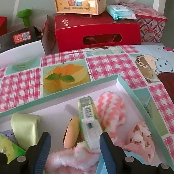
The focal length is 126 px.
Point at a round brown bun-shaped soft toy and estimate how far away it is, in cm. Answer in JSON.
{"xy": [70, 134], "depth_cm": 16.7}
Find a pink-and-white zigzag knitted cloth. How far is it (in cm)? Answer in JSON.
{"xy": [110, 109], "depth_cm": 18.6}
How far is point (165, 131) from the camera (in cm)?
18.8
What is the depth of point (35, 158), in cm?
7.7
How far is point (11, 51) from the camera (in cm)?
36.0
